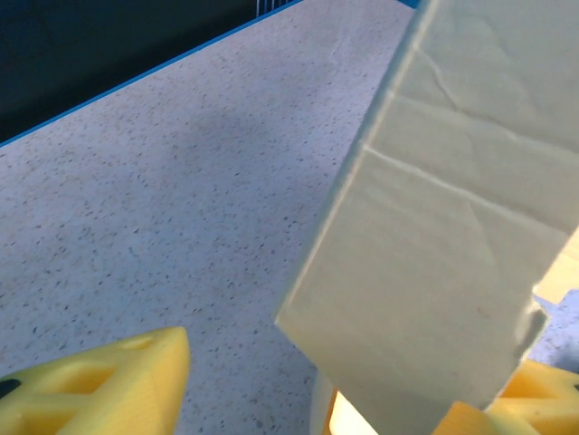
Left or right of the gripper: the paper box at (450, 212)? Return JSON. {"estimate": "right"}
